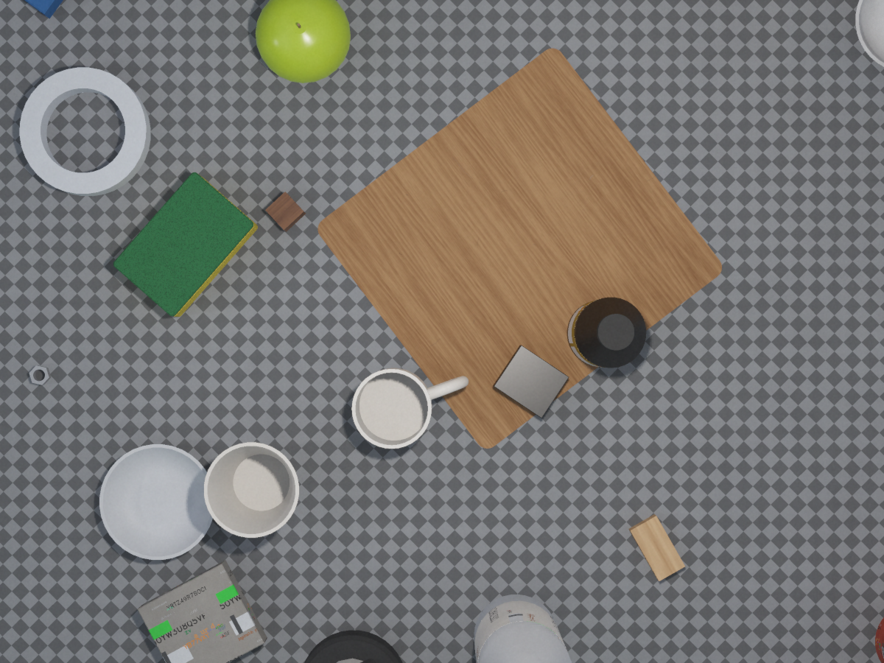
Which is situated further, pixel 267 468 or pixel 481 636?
pixel 267 468

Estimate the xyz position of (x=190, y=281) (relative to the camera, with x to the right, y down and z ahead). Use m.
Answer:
(-0.223, -0.044, 1.505)

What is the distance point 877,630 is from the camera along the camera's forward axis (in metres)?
1.532

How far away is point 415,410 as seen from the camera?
5.046ft

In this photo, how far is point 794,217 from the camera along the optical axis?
1.545 meters

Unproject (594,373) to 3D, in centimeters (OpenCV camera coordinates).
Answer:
(13.8, 3.8, 154.3)

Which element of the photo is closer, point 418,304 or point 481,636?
point 481,636

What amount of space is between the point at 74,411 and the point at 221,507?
17.3 centimetres

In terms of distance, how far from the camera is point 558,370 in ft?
4.963

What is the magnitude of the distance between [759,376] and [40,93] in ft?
2.279

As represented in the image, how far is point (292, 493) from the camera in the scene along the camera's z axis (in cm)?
148.6

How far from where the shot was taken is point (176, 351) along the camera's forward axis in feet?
5.064

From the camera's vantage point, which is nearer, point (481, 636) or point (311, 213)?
point (481, 636)

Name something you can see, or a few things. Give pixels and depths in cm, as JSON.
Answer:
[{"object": "bowl", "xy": [155, 502], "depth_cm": 153.8}, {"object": "mug", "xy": [396, 406], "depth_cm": 153.8}]

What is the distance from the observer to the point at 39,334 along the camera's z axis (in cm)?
154.4

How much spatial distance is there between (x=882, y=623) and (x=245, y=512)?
1.903 feet

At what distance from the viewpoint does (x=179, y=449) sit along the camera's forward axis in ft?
4.985

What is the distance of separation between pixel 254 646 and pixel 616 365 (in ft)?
1.342
